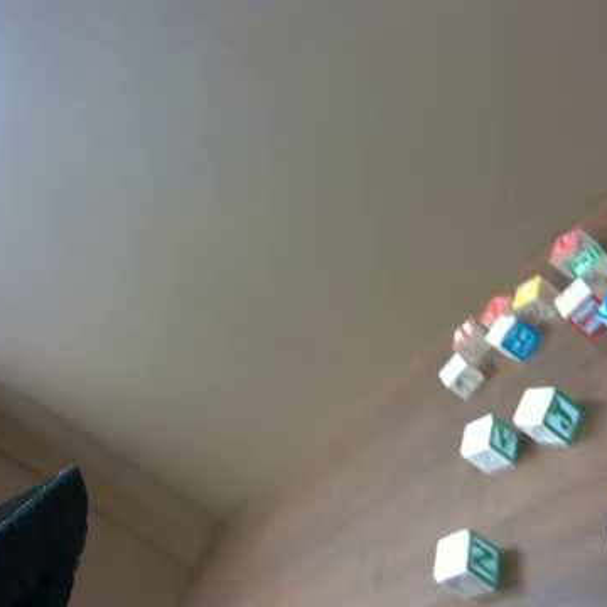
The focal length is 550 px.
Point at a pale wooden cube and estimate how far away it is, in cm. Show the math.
Position in the image: (466, 555)
Endpoints: (435, 564), (501, 564)
Size in pixels = 501 - 435 = 66 px
Physical size ≈ 4.4 cm
Depth = focal length · physical size / size in pixels = 550 · 4.4 / 66 = 36.7 cm
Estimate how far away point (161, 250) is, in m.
0.760
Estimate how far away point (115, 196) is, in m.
0.725
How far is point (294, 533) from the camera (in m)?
0.715
